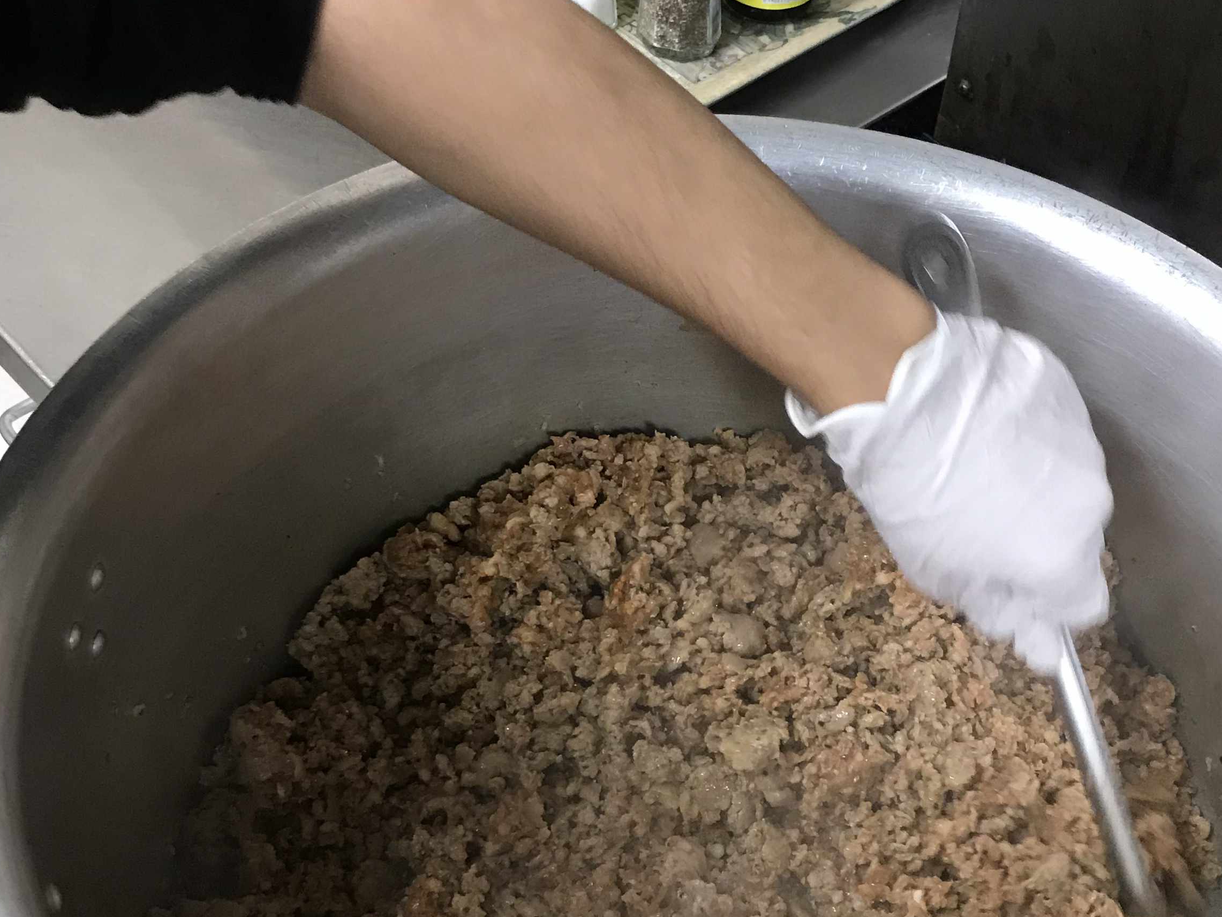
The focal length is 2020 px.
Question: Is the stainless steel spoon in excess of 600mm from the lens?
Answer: Yes.

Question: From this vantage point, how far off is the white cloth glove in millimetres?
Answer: 757mm.

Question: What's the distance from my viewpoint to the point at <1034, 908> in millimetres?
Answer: 801mm.

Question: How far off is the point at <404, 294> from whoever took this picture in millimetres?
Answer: 811mm.

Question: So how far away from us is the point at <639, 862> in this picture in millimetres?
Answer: 818mm.

